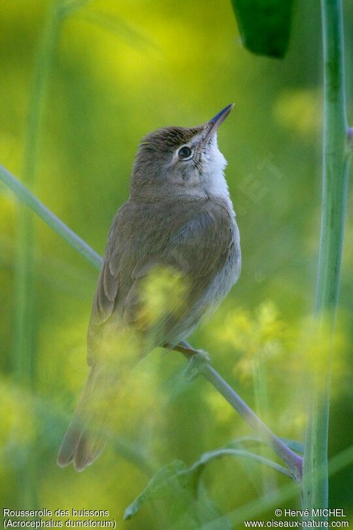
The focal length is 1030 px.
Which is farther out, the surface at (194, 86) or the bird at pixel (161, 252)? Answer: The surface at (194, 86), it's more distant.
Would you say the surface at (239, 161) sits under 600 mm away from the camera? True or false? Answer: true
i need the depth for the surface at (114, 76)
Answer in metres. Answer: Maybe 0.419 m.
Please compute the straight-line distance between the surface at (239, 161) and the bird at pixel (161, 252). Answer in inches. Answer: My estimate is 2.9 in.
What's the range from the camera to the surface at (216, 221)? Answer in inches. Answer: Around 14.6 in.
